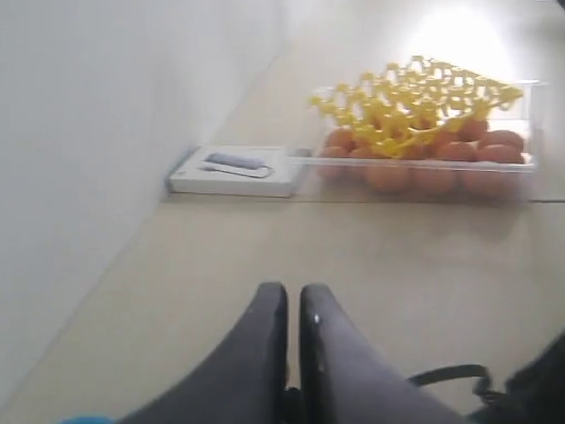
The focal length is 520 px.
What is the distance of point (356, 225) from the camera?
60.6 cm

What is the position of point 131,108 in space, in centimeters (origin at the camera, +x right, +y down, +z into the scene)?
(-17.9, -12.3, 63.1)

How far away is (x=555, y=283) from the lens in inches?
18.97

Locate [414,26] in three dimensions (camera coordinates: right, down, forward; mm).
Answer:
(305, -428, 1198)

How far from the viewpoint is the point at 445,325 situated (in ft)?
1.527

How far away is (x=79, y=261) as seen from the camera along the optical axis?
551mm

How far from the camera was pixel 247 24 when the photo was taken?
0.983 meters

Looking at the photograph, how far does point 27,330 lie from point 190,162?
1.098 feet

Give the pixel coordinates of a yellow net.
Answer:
(429, 129)

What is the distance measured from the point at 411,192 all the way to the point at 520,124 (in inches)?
9.00

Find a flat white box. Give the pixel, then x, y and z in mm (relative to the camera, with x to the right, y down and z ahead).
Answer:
[233, 172], at (-67, -54, 713)

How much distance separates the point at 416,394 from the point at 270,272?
49.1cm

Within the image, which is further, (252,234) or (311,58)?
(311,58)

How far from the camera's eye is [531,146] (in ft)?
2.219

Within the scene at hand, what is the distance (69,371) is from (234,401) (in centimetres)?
47.6

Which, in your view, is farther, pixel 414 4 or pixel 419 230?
pixel 414 4

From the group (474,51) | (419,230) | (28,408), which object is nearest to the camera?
(28,408)

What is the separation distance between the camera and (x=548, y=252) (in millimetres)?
515

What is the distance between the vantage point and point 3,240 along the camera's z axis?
456 millimetres
